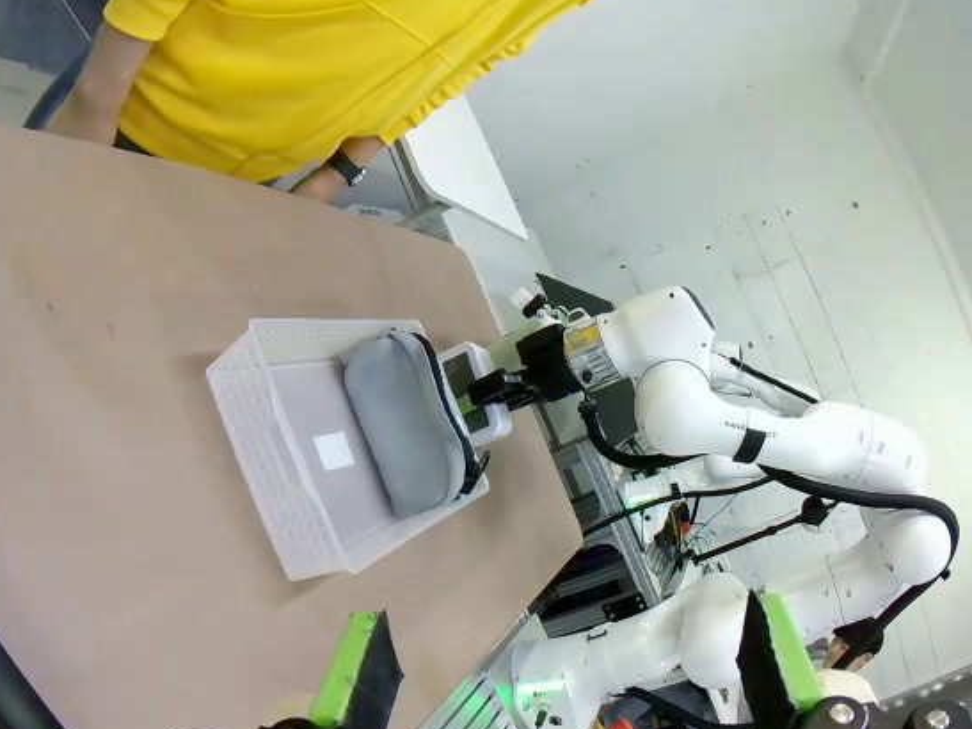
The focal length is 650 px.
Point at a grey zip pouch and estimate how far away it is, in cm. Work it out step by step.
Position in the image: (404, 422)
Endpoints: (378, 336), (445, 505)
Apparent size = √((445 − 378)² + (505 − 336)²) = 182 px
Physical size ≈ 18.7 cm
Distance = focal length × physical size / apparent size = 650 × 18.7 / 182 = 66.8 cm
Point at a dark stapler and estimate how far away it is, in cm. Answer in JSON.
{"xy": [4, 688], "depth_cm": 22.5}
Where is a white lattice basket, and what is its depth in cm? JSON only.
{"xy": [288, 475], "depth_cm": 47.6}
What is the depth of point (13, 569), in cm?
28.8
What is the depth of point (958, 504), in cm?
250.0
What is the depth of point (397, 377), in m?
0.658
